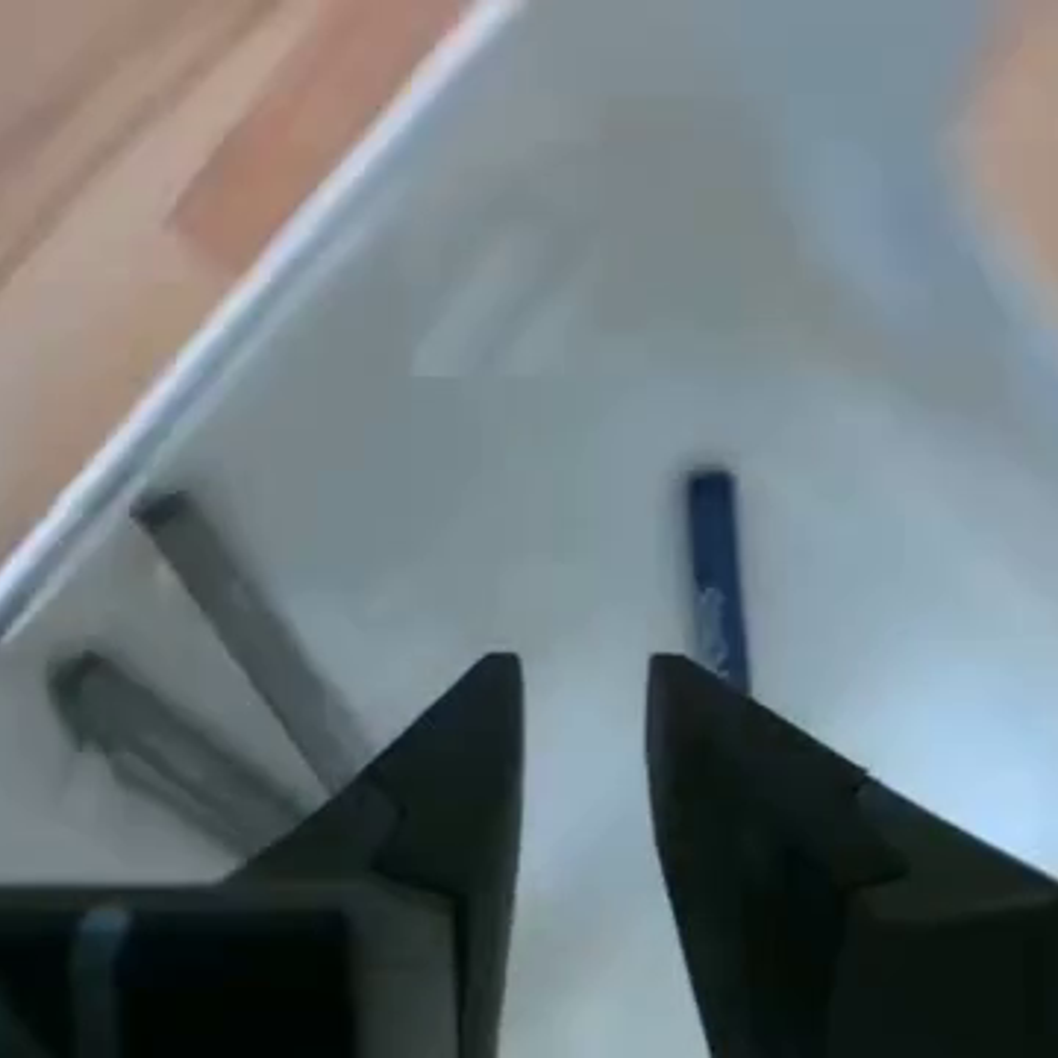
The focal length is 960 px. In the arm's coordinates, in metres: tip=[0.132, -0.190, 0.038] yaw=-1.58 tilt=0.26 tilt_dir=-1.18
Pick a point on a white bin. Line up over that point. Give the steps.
White bin: pixel (639, 265)
Where the gripper would land: (497, 576)
Offset right in the image ≈ 0.024 m
Offset up in the image ≈ 0.049 m
Image right, in the arm's axes = (cos(yaw), sin(yaw)) = (cos(-1.58), sin(-1.58)) = (-0.009, -1.000)
Image up, in the arm's axes = (-sin(yaw), cos(yaw)) = (1.000, -0.009)
Move = offset right · image right + offset up · image up = 0.024 · (-0.009, -1.000) + 0.049 · (1.000, -0.009) = (0.049, -0.024) m
New position = tip + move = (0.132, -0.190) + (0.049, -0.024) = (0.181, -0.214) m
Distance to move = √(0.049² + (-0.024)²) = 0.055 m
Lined up before the move (within 0.02 m)? 0.055 ≥ 0.02, so no
